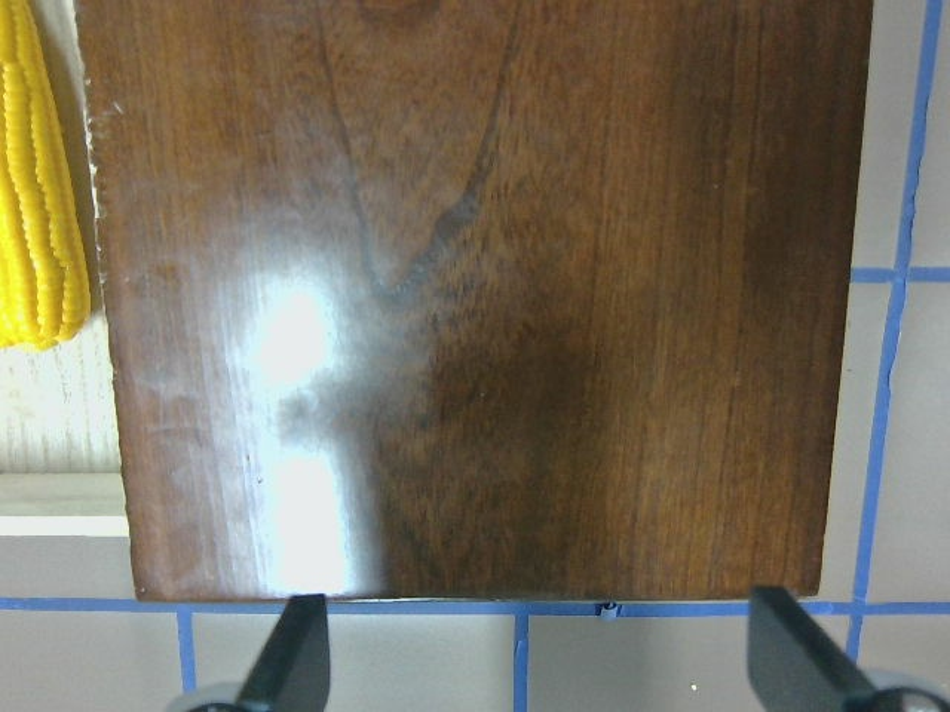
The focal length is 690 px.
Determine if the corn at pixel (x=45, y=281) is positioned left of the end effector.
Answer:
yes
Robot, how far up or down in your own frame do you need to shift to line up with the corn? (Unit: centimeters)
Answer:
7.5 up
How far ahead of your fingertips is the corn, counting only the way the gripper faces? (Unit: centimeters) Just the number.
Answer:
13.7
